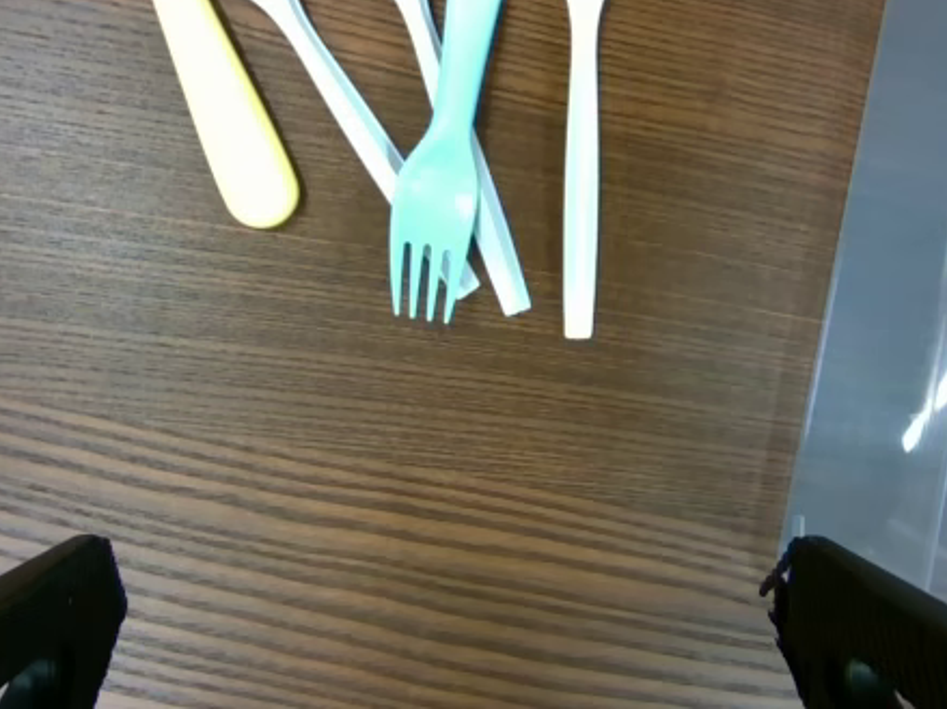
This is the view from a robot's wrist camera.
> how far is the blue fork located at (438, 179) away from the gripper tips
about 136mm
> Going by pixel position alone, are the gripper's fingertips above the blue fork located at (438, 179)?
no
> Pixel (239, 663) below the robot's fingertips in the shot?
yes
